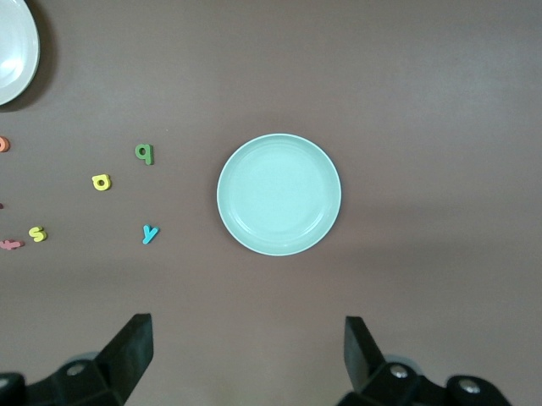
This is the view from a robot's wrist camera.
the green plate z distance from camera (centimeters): 54.6
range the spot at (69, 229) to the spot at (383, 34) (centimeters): 60.3
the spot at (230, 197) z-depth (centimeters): 53.9
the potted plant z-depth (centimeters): No potted plant visible
